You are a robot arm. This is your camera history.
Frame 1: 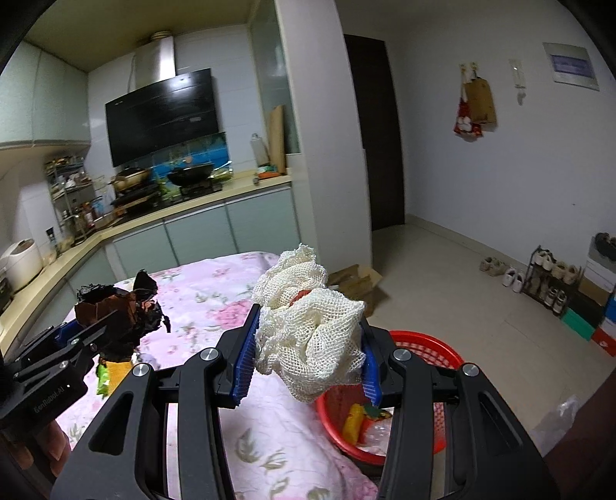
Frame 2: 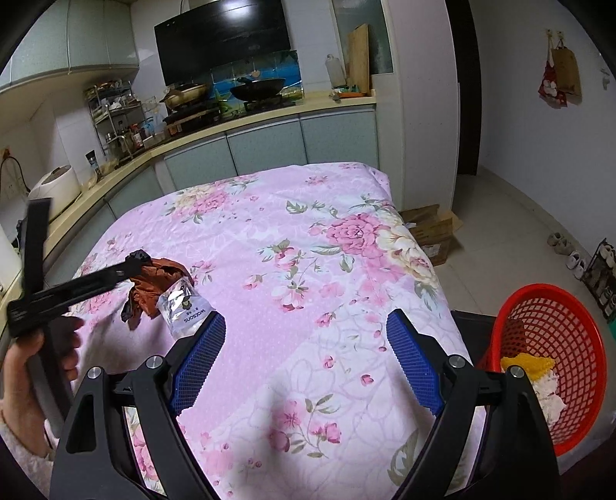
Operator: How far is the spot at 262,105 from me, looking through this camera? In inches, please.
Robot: 45.2 inches.
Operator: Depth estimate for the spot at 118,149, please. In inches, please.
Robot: 38.4 inches.
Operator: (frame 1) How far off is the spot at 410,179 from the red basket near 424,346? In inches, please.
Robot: 89.4 inches.
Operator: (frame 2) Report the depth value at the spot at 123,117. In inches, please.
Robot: 38.7 inches.
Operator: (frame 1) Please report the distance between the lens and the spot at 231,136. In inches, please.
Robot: 60.8 inches.
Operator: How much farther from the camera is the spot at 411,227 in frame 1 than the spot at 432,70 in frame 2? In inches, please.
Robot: 65.2 inches.
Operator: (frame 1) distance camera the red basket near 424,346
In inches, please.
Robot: 12.0 inches.
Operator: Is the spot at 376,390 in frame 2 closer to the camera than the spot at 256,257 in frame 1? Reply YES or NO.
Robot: YES.
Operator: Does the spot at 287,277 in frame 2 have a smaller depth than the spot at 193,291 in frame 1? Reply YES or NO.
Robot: YES.
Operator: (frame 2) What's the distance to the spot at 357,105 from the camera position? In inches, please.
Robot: 37.9 inches.
